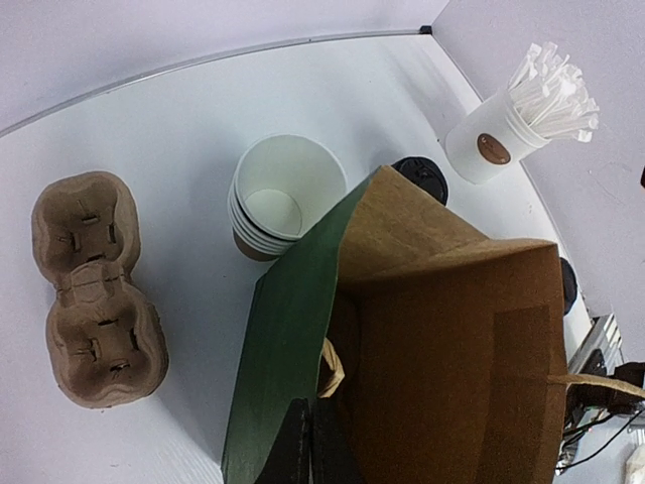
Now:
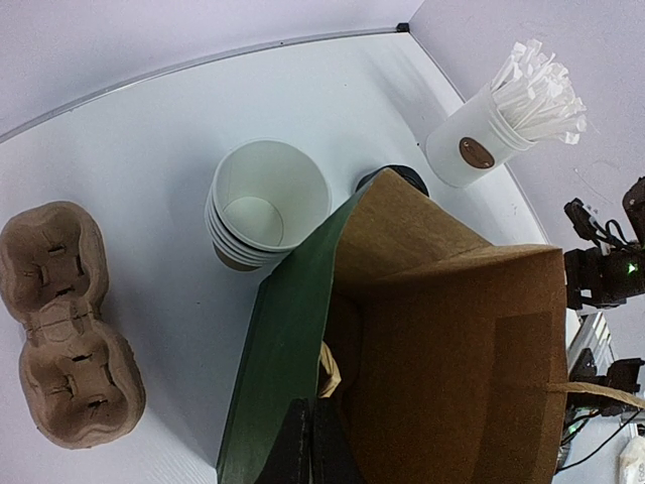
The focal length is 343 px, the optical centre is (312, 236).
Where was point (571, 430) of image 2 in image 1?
[579, 427]
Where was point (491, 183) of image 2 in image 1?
[507, 180]
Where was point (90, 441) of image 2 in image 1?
[110, 400]
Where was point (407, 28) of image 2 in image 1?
[430, 31]
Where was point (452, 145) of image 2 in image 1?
[470, 141]
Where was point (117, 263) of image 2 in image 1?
[147, 235]
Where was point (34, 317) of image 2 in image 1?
[66, 278]
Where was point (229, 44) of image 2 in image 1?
[260, 39]
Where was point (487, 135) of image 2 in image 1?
[504, 132]
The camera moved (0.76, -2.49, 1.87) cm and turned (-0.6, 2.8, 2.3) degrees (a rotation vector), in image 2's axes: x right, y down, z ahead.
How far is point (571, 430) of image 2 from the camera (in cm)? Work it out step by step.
Match in image 1: (579, 427)
Lens distortion: too large to triangulate
Estimated depth: about 43.2 cm
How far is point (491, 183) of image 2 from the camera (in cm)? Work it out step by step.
Match in image 1: (507, 180)
Lens distortion: too large to triangulate
Estimated depth: about 54.2 cm
